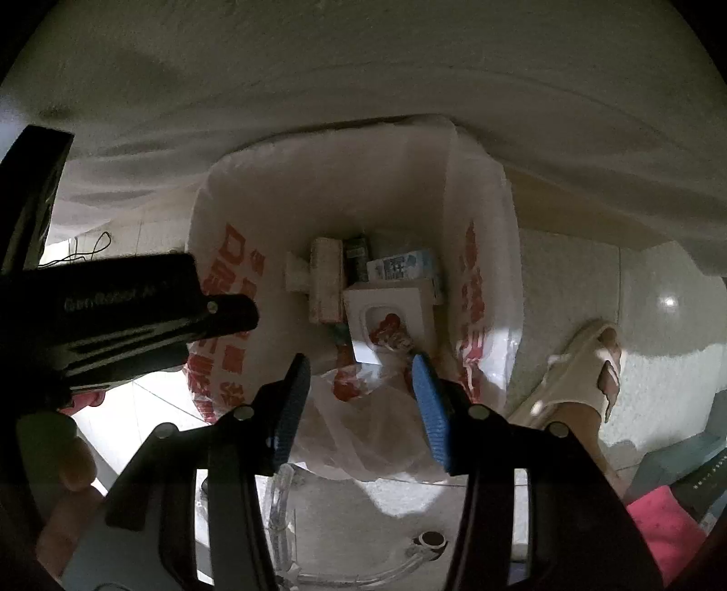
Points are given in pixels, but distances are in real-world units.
The Euclidean distance from pixel [176, 187] to pixel [577, 398] measures 49.2 cm.
The distance from the camera to pixel [180, 123] comes out to 11.9 cm.
Between pixel [287, 256] and pixel [294, 498], the greater distance from the camera belongs to pixel [294, 498].
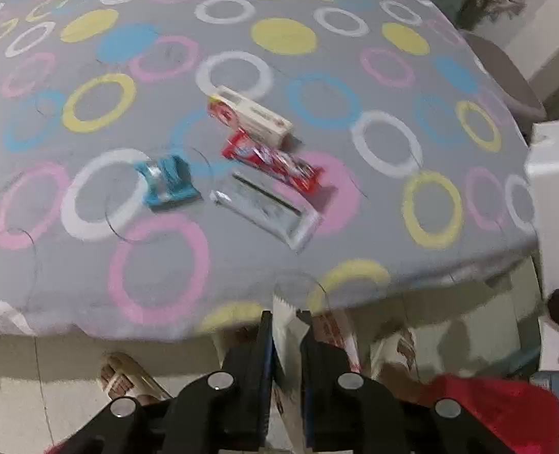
The Euclidean distance from pixel [109, 259] to pixel [339, 174] measures 26.3 cm.
The distance from the camera to pixel [339, 174] comes out to 35.4 cm.
Between pixel [461, 152] and pixel [408, 317], the greater distance from the camera belongs to pixel [408, 317].
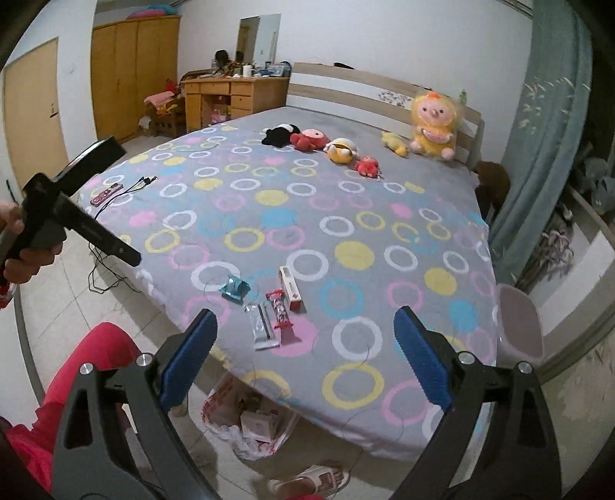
The Euclidean distance from pixel [286, 69] to pixel [147, 344] measures 247.0 cm.
The distance from the camera to pixel [189, 394] comes out to 65.3 cm.
Between pixel [233, 87] and pixel [147, 344], the greater distance from the camera belongs to pixel [233, 87].
